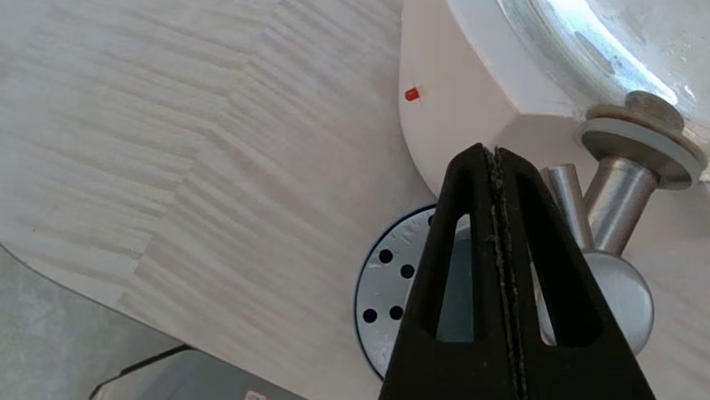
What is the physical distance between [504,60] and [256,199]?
270mm

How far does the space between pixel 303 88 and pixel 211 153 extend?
2.91 inches

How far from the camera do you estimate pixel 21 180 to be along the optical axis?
0.403 meters

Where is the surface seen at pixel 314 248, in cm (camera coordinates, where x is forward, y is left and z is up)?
(38.2, 2.5, -3.1)

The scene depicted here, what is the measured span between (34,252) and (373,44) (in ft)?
0.840

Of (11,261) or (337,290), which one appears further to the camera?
(11,261)

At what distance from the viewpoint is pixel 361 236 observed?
0.381 m

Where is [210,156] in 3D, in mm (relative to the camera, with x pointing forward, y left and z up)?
(395, 93, 29)

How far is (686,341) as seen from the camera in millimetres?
358

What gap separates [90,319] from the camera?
1.164 m

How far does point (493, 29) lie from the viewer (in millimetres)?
142

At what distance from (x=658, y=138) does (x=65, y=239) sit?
37.3 cm

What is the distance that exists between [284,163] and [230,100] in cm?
5.6

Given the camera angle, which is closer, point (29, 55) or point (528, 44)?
point (528, 44)

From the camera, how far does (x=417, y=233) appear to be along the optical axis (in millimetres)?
331

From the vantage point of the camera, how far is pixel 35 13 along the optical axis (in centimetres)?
41.5

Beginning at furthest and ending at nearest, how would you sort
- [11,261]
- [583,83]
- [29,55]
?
[11,261]
[29,55]
[583,83]

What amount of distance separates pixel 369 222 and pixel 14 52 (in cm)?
26.1

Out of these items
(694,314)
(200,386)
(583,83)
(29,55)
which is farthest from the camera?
(200,386)

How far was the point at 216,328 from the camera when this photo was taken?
0.382m

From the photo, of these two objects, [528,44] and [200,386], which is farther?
[200,386]

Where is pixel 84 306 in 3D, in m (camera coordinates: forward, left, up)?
(1.165, 0.502, -0.199)

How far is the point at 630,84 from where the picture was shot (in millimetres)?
137
